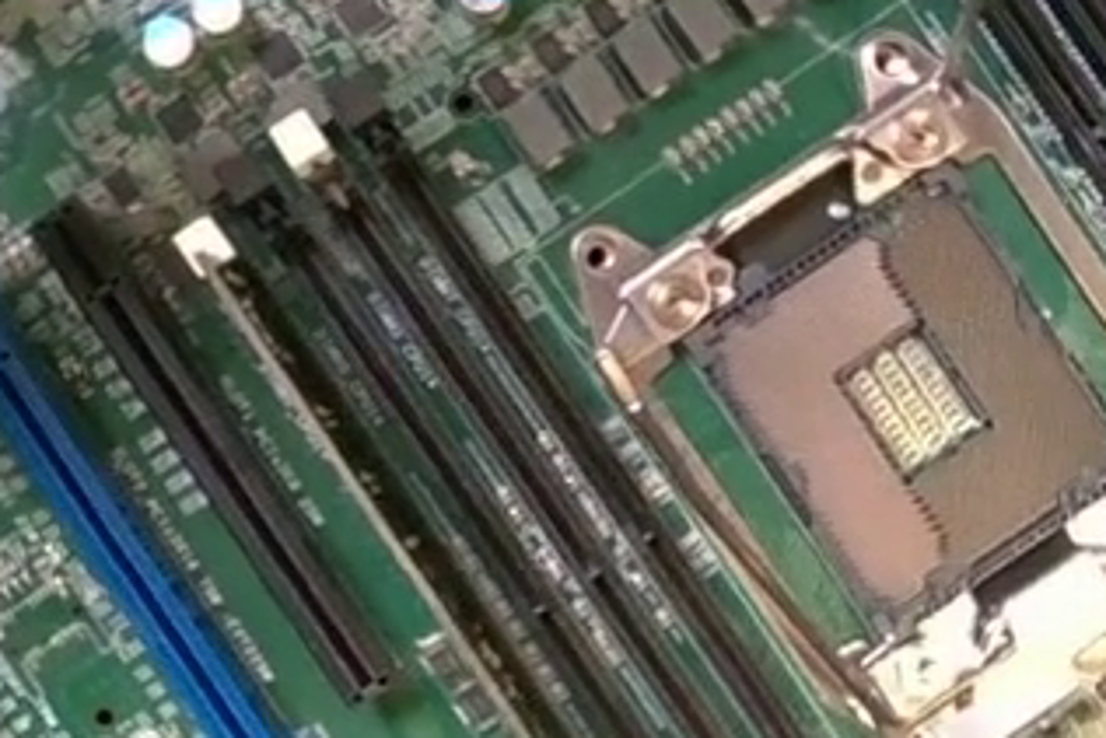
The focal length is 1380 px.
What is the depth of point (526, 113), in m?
0.216
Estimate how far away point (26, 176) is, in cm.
22.2
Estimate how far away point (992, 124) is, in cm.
22.1
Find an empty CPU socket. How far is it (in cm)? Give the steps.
Pixel: (929, 410)
Opposite edges: (812, 249), (1016, 559)
Apparent span = sqrt((1016 - 812)**2 + (559 - 249)**2) = 371 px
True span ~ 5.9 cm
Distance from the camera = focal length * true span / apparent span = 1380 * 5.9 / 371 = 21.9 cm
